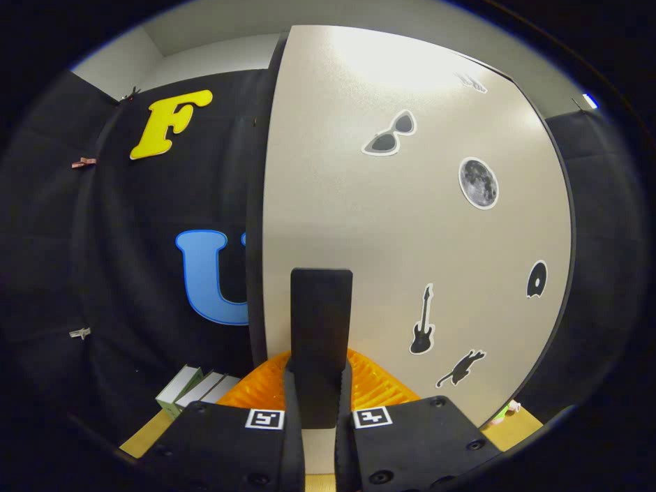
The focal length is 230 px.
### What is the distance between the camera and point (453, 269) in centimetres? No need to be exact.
14 centimeters

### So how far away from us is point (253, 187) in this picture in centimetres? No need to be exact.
13 centimeters

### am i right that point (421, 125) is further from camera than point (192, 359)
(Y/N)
N

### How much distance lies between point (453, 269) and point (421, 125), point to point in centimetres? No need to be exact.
12 centimeters

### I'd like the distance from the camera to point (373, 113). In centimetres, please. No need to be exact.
13 centimeters

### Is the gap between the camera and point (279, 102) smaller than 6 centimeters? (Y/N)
N

